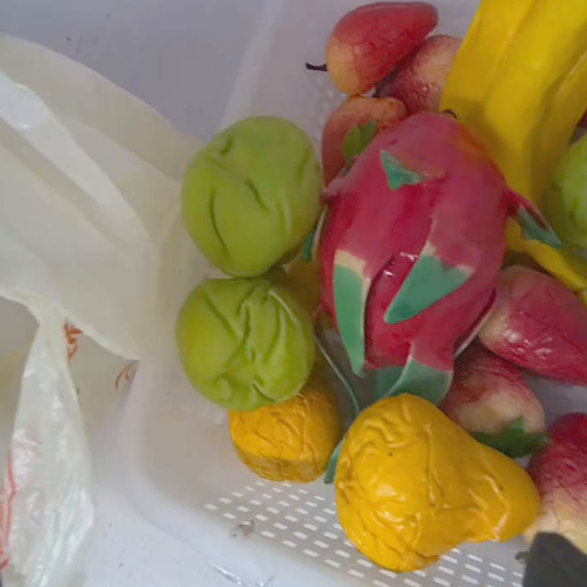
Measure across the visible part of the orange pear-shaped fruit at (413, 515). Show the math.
Actual span ~ 6.3 cm
Edge pixels: (379, 565), (469, 435)
Span in the image = sqrt((469 - 379)**2 + (565 - 435)**2) = 158 px
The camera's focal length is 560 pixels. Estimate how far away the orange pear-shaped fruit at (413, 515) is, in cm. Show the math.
Distance from the camera = focal length * actual span / span in the image = 560 * 6.3 / 158 = 22.3 cm
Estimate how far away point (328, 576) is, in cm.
23.1
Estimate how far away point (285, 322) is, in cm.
27.1
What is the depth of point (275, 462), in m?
0.305
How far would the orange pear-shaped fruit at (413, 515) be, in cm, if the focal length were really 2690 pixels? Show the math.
Distance from the camera = focal length * actual span / span in the image = 2690 * 6.3 / 158 = 107.3 cm
